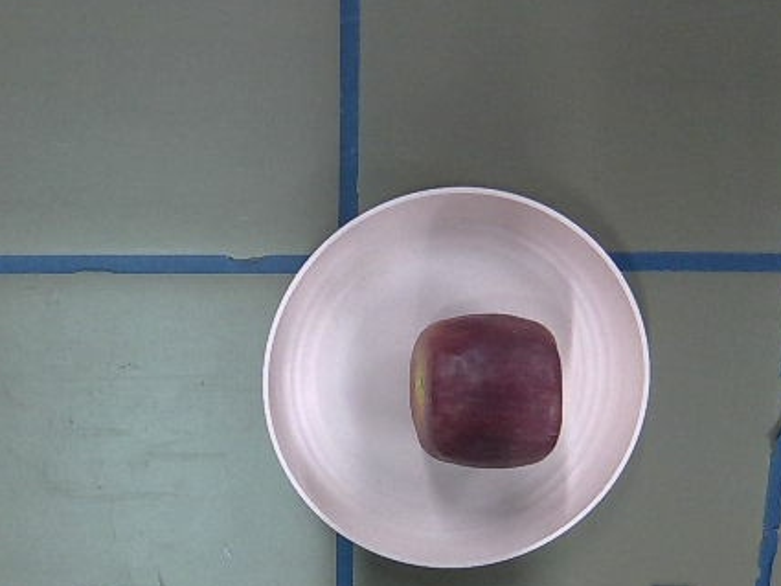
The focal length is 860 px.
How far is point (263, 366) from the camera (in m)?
0.43
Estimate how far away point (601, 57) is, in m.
0.43
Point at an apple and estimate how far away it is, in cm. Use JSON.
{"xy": [484, 370], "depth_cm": 38.7}
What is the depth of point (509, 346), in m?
0.39
